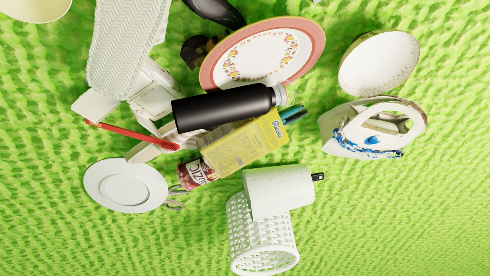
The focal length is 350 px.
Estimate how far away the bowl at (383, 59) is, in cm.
64.6
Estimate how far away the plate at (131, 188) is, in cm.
88.7
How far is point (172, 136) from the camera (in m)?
0.72
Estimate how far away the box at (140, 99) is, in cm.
65.3
